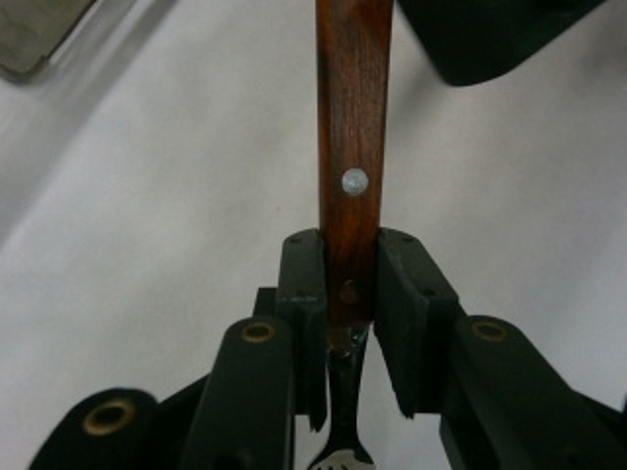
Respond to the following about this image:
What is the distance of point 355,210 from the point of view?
0.086 metres

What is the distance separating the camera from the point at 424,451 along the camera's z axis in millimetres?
141

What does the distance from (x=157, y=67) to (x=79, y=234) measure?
0.068 meters

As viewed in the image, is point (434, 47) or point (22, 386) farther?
point (22, 386)

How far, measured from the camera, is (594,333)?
0.494 ft

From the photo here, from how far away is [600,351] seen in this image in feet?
0.491

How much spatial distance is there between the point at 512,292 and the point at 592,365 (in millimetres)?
37

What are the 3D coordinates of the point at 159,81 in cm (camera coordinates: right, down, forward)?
(-5.7, -5.7, 15.7)

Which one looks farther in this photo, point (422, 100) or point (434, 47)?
point (422, 100)

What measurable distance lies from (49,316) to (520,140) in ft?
0.592

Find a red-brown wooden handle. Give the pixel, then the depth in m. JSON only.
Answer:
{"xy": [349, 118], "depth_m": 0.081}

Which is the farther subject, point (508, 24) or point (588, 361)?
point (588, 361)

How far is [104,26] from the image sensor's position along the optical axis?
6.26 inches

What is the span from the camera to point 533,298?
151 mm

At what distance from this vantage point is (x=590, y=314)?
0.497 feet

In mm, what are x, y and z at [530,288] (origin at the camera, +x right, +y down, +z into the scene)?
(78, 19, 152)

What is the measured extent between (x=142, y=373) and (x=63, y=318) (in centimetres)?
3.3

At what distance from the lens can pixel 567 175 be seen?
15.9 centimetres
